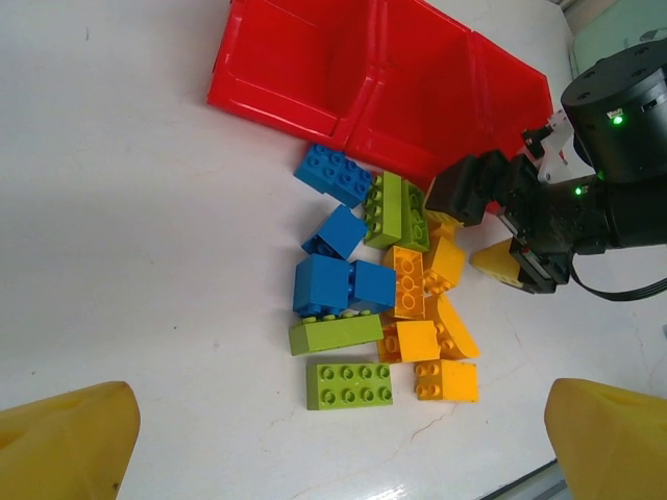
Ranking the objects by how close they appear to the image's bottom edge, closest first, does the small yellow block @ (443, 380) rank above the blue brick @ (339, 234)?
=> Yes
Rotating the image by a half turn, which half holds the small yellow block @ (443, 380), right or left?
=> Left
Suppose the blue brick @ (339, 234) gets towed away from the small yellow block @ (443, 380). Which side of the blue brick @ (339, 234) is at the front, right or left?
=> Left
